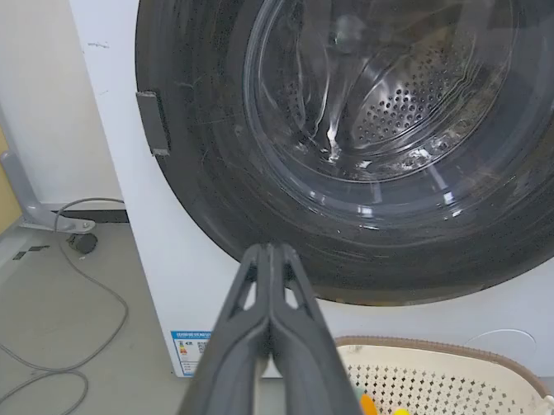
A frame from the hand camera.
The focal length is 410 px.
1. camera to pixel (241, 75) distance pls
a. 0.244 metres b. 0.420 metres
b
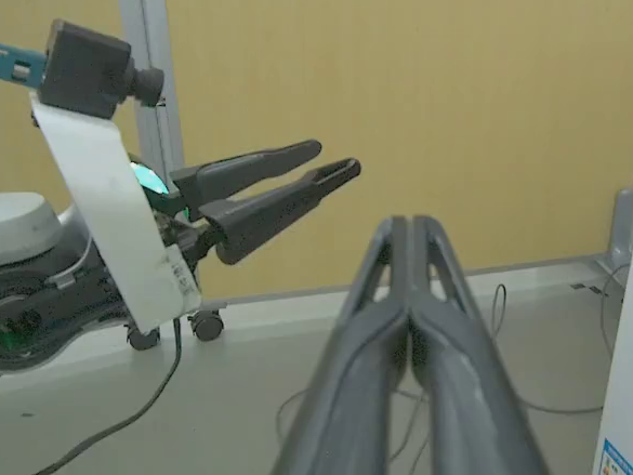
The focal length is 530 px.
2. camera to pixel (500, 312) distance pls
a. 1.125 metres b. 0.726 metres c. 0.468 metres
a
